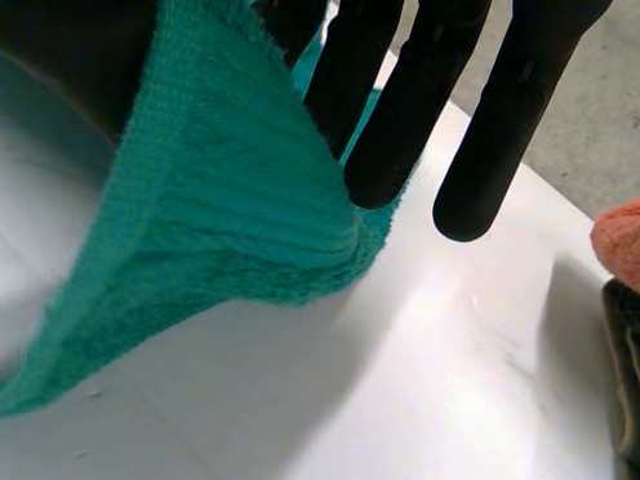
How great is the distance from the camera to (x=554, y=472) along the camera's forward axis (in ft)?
0.711

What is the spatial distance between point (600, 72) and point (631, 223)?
321 millimetres

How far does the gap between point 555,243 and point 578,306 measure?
84mm

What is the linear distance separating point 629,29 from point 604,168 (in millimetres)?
142

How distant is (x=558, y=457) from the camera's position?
0.734 feet

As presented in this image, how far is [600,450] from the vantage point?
24.2 centimetres

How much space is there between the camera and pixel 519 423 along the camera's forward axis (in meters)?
0.226

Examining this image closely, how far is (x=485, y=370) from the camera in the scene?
0.240 meters

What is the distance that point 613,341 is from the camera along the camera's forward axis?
0.301m

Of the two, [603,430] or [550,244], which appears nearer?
[603,430]

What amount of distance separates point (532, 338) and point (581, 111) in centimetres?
36.8

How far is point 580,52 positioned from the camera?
0.529 m

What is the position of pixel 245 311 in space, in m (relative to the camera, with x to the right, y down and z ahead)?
(-0.028, 0.027, 0.191)

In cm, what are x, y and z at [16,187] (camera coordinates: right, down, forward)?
(-10.9, -1.9, 17.7)

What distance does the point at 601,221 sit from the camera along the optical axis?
0.323 meters

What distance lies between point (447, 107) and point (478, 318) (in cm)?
36.4

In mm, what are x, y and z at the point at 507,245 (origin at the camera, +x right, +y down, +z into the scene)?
(130, 4, 357)

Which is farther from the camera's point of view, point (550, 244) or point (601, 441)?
point (550, 244)

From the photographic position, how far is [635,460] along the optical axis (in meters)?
0.242

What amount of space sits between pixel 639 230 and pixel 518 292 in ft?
0.267
